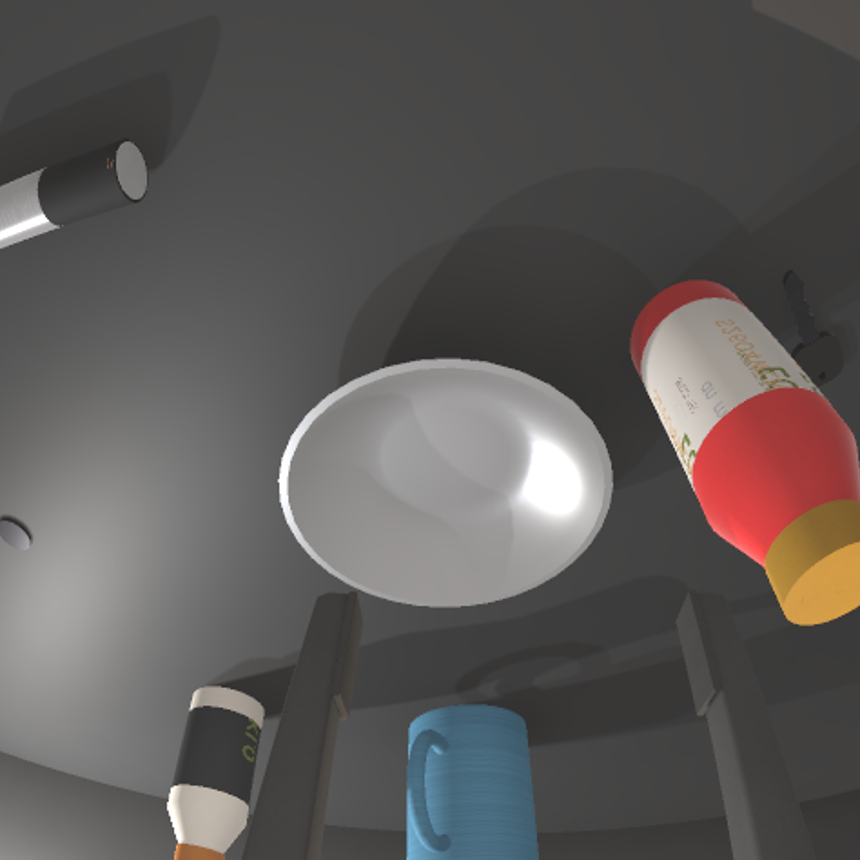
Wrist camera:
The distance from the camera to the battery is 5.9 inches.
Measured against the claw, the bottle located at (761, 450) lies right.
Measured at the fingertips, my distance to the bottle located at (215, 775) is 11.8 inches.
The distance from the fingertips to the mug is 10.5 inches.
